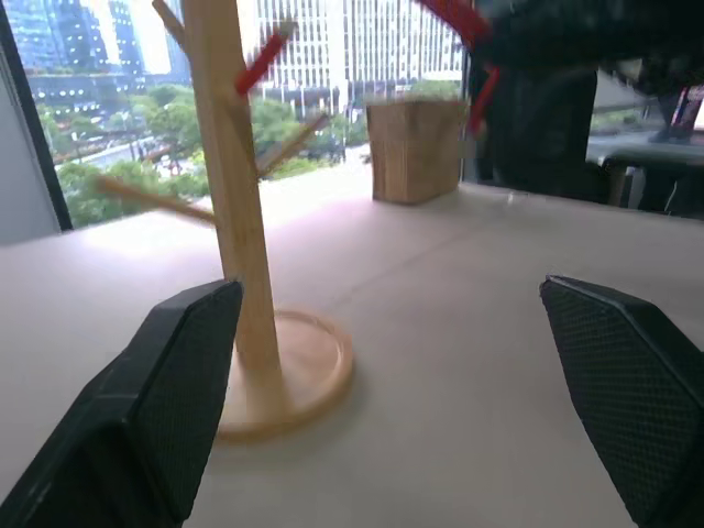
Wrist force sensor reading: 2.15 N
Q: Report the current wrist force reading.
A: The wrist force sensor reads 2.15 N.
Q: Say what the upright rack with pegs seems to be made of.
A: Light-coloured wood.
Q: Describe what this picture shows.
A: Two black gripper fingers face a pale tabletop holding a peg rack with a round base and a brown box-like object, with trees and tall buildings visible through a window behind.
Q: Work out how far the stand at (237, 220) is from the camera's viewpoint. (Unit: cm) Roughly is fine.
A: 22
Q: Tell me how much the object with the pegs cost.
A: Can't tell from the photo.
